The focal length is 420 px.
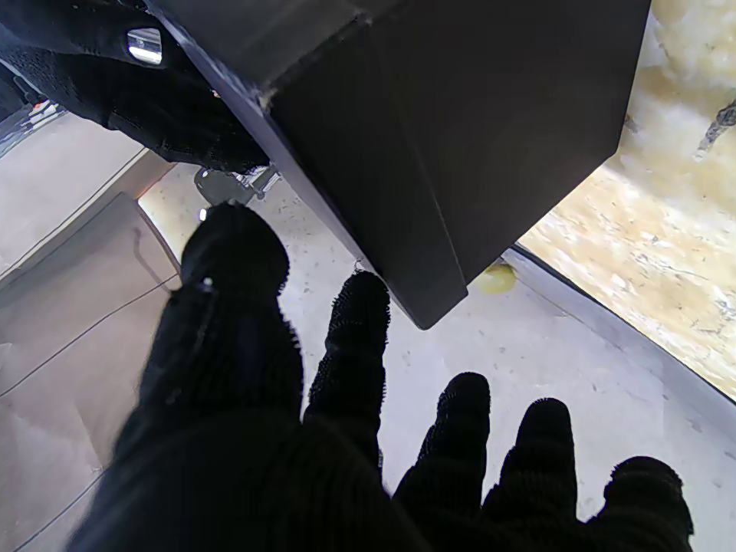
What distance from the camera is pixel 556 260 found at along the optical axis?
0.391 m

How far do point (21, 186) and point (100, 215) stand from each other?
0.542 feet

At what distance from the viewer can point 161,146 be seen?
273mm

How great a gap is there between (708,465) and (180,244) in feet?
2.326

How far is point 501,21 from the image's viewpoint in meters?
0.117

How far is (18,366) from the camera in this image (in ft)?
2.001

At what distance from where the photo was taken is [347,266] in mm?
549

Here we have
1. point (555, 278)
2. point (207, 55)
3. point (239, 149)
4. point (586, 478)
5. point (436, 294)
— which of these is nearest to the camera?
point (207, 55)

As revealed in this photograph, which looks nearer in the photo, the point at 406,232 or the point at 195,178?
the point at 406,232

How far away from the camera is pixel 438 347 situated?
1.454ft

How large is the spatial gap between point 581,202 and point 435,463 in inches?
9.84

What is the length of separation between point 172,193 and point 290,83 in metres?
0.728

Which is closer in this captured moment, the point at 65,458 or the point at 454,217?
the point at 454,217

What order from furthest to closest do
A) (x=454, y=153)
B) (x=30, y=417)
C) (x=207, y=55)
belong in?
(x=30, y=417) → (x=454, y=153) → (x=207, y=55)

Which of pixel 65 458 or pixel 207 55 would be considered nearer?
pixel 207 55

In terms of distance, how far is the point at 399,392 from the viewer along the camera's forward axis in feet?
1.392

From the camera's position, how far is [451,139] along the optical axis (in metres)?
0.137

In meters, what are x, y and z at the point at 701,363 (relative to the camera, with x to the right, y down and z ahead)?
(0.267, 0.070, 0.308)

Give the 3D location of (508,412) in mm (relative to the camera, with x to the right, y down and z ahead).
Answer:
(135, 130, 387)

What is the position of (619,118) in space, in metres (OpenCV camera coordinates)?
(0.129, -0.081, 0.204)

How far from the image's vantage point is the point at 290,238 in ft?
2.018

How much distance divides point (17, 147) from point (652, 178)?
39.94 inches
